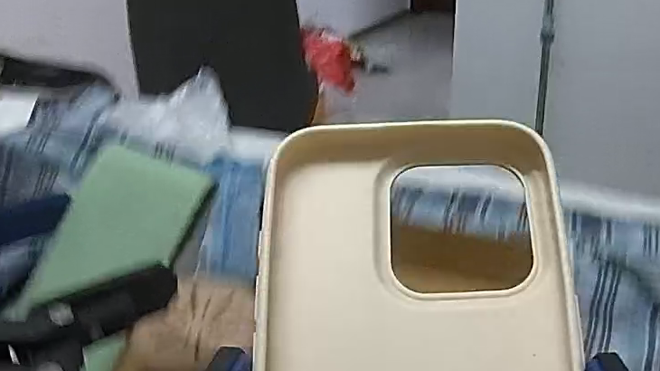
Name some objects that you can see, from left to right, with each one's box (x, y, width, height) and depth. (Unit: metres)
- clear plastic bag: [109, 69, 121, 95]; 0.480 m
- red plastic bag: [302, 27, 53, 66]; 2.442 m

